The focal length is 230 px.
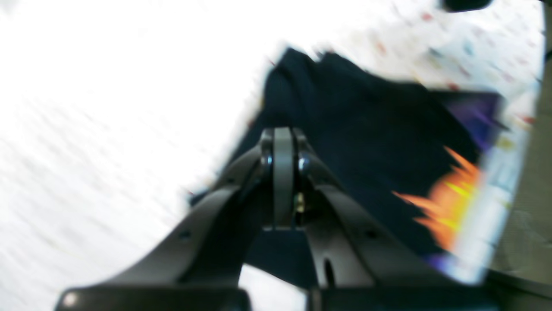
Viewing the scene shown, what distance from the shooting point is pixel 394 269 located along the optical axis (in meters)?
0.05

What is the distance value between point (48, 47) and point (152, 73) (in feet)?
0.65

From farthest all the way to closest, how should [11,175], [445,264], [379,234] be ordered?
[11,175], [445,264], [379,234]

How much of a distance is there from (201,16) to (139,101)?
0.441 ft

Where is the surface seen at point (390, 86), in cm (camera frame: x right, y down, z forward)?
(12.0, -7.8, 25.7)

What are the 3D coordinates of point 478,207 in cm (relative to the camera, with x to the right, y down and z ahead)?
(19.2, 4.9, 22.5)

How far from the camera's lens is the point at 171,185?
26.8 centimetres

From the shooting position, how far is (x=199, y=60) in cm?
29.1

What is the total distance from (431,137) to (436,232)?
97 millimetres

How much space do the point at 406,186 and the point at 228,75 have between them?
0.23m

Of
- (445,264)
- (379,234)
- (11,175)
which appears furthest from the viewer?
(11,175)

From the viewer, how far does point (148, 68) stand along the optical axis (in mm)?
300

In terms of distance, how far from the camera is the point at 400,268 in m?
0.05

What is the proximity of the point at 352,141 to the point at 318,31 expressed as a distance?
136 millimetres

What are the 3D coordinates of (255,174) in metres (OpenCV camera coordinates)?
(-0.010, 0.007, 0.092)

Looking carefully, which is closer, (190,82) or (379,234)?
(379,234)

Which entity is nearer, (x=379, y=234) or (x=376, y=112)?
(x=379, y=234)

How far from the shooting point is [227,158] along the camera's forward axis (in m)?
0.27

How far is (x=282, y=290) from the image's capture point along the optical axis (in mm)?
233

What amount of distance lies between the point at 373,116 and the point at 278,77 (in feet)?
0.38

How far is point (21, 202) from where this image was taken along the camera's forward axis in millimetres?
282

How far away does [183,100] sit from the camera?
0.937ft

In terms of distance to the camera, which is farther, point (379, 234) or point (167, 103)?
point (167, 103)
